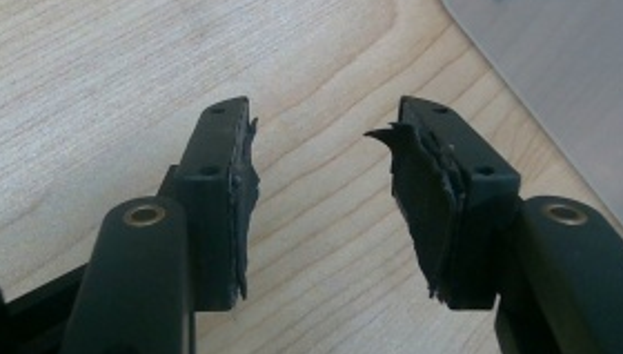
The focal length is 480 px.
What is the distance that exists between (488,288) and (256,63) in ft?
0.337

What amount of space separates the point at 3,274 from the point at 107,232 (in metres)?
0.080

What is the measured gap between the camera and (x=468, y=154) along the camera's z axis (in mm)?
85

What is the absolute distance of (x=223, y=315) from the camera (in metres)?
0.138

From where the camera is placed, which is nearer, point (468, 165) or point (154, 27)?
point (468, 165)

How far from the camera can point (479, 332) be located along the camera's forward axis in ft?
0.503

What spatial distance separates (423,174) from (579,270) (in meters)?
0.034

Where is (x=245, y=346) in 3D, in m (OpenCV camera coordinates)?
(-0.019, 0.047, 0.138)

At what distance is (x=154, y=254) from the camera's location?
0.067 metres

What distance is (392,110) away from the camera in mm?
164

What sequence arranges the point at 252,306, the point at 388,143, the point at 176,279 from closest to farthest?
the point at 176,279 → the point at 388,143 → the point at 252,306

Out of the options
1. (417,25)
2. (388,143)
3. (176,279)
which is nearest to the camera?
(176,279)

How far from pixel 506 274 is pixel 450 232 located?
0.034 feet

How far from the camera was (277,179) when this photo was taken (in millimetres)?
150

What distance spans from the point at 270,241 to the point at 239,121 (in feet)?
0.179

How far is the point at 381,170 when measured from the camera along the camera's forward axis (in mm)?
158

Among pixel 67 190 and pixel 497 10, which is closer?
pixel 67 190

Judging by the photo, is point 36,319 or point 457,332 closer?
point 36,319

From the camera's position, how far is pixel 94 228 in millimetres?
135

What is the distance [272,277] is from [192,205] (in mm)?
69

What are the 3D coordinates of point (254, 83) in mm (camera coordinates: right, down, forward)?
(-19, -30, 155)

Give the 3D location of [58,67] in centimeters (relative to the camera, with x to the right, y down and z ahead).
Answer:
(-7.7, -3.3, 14.2)

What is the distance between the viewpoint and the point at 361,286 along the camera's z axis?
14.9 cm
